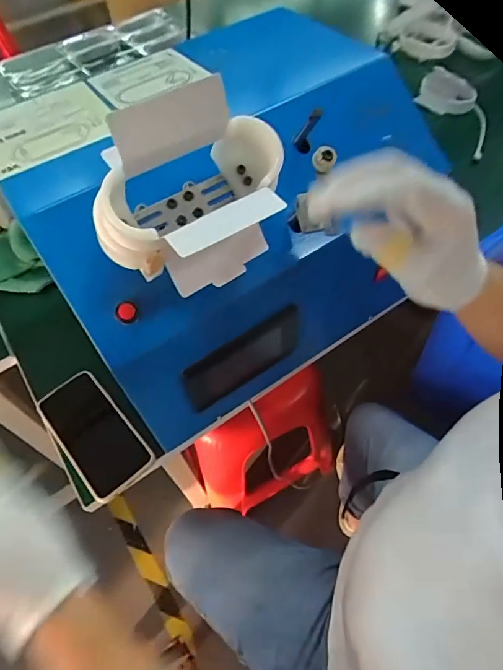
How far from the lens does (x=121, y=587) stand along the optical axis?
1.274 meters

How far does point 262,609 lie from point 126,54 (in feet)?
4.034

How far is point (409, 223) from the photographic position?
264mm

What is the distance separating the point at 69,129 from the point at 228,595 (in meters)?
0.563

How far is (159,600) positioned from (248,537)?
0.612 meters

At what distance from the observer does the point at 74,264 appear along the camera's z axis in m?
0.366

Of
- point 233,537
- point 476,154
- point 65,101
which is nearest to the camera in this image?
point 65,101

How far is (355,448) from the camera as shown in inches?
29.49

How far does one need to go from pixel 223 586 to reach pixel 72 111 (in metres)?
0.576

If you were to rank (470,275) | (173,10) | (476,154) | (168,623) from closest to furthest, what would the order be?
1. (470,275)
2. (476,154)
3. (168,623)
4. (173,10)

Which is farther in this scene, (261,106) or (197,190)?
(261,106)

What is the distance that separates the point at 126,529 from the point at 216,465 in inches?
17.54

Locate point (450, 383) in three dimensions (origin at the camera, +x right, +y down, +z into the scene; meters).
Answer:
(0.356, 0.087, 0.780)

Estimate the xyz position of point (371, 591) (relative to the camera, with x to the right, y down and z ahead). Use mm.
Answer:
(72, 154, 262)

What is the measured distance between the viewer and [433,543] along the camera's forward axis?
0.809 ft

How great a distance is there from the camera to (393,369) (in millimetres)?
1427

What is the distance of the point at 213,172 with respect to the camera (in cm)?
37.3

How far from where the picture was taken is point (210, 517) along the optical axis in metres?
0.673

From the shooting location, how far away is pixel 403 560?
0.856 ft

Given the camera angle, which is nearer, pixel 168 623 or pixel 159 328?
pixel 159 328

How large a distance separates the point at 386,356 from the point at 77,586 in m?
1.277

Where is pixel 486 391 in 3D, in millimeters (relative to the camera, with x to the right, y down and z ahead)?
(392, 94, 728)

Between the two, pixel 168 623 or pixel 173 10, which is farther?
pixel 173 10
